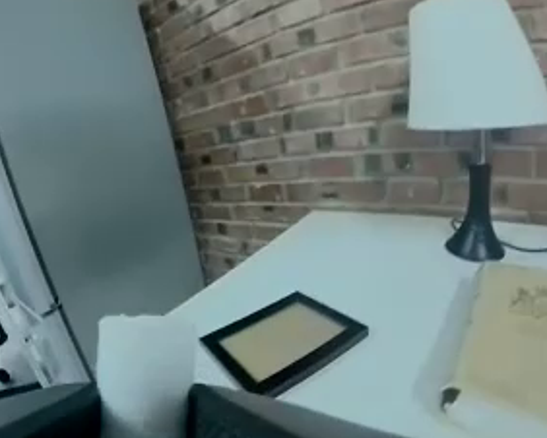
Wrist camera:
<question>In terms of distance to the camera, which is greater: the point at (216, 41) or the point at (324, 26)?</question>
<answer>the point at (216, 41)</answer>
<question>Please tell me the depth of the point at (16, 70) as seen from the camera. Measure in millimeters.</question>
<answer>417 mm</answer>
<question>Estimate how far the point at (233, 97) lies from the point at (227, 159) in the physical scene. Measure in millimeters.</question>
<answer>172 mm</answer>
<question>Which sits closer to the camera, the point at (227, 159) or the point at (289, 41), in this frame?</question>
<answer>the point at (289, 41)</answer>
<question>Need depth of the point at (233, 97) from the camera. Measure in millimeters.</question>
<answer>759 mm</answer>
